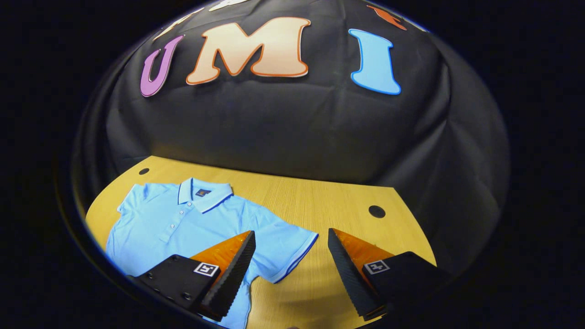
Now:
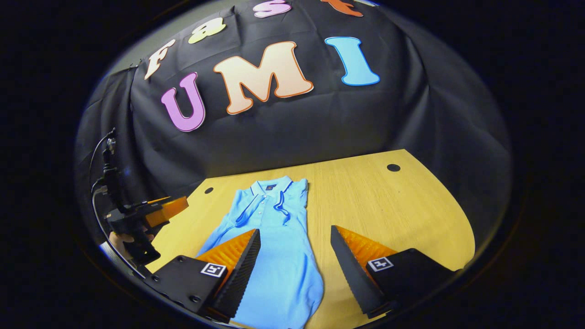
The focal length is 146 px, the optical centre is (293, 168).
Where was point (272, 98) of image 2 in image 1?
[245, 73]
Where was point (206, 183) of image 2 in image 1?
[146, 162]
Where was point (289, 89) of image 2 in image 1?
[273, 67]
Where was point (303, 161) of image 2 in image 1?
[257, 169]
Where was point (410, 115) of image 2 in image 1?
[416, 148]
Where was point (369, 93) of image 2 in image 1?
[381, 104]
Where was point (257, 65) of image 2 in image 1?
[249, 33]
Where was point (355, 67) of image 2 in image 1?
[375, 68]
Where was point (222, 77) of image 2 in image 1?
[204, 42]
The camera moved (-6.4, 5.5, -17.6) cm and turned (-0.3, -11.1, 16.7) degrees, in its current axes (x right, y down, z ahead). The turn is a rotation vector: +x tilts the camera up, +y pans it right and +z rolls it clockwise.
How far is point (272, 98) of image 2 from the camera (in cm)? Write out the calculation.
In image 1: (245, 73)
Lens distortion: too large to triangulate
Depth ≈ 51.2 cm
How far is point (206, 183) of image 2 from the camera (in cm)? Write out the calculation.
In image 1: (146, 162)
Lens distortion: too large to triangulate
Depth ≈ 70.5 cm
